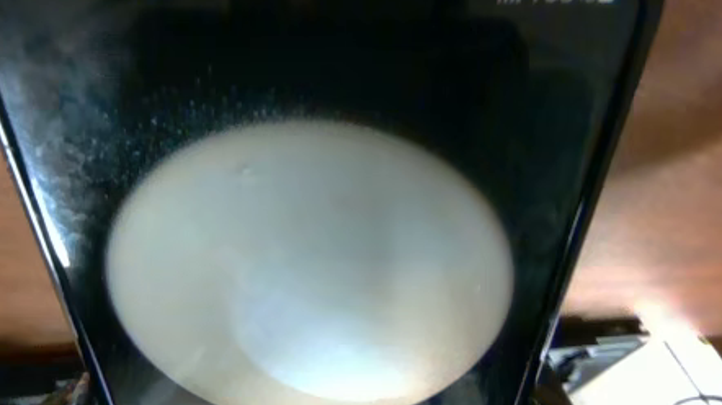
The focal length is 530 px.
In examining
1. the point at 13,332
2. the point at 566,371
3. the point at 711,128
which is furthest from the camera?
the point at 566,371

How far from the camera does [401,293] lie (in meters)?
0.07

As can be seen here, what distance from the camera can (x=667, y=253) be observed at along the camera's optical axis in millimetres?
481

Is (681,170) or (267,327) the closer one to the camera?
(267,327)

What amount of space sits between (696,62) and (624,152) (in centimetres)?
6.3

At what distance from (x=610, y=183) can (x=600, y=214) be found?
3.6 cm

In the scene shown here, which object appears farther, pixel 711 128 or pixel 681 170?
pixel 681 170

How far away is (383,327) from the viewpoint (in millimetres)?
73

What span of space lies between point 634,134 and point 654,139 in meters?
0.02

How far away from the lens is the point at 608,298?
0.52m

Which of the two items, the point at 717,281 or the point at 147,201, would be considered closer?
the point at 147,201

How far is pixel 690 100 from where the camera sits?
0.31m

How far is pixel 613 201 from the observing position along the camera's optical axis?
377mm

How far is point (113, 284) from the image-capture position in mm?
68

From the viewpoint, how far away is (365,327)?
73 millimetres

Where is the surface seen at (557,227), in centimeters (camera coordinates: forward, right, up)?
(6.7, 2.4, -0.3)

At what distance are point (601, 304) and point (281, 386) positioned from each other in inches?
20.54

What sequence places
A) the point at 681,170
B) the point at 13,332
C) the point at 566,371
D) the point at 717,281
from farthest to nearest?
the point at 717,281
the point at 566,371
the point at 681,170
the point at 13,332

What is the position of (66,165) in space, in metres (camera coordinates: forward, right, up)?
(0.059, -0.034, 0.004)

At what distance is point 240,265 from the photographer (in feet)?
0.22

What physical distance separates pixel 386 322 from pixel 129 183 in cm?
3.8

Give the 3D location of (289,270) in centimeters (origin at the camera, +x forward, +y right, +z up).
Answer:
(6.8, -0.9, -0.9)
